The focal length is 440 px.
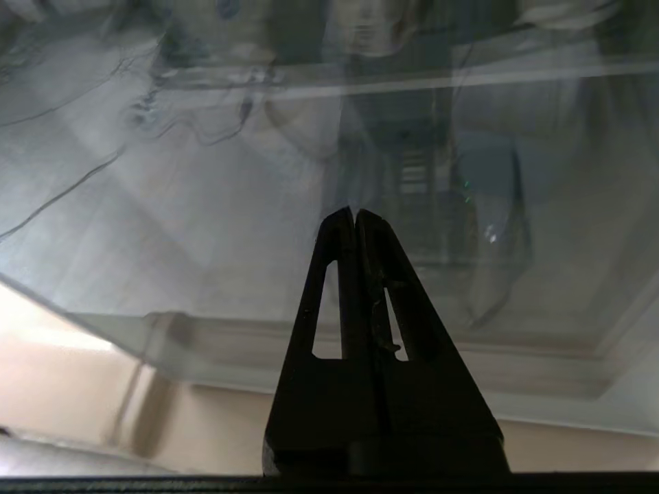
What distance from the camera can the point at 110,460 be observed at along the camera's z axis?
37.6cm

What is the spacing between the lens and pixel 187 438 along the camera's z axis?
0.38m

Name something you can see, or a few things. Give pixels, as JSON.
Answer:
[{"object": "door", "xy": [150, 206]}]

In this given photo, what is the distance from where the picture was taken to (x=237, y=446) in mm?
362

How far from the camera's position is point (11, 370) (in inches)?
17.93

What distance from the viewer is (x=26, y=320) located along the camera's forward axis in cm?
48.8

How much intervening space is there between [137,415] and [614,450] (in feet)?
1.20

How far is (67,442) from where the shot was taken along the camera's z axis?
396 mm

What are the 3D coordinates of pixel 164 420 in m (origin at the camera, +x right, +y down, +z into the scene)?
(-0.146, 0.153, 0.389)

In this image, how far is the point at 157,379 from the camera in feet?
1.32

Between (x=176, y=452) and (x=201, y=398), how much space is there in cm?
4.7

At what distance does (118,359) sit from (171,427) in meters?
0.10

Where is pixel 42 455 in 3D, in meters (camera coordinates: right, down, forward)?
(-0.261, 0.190, 0.395)

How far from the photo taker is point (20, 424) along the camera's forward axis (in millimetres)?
418
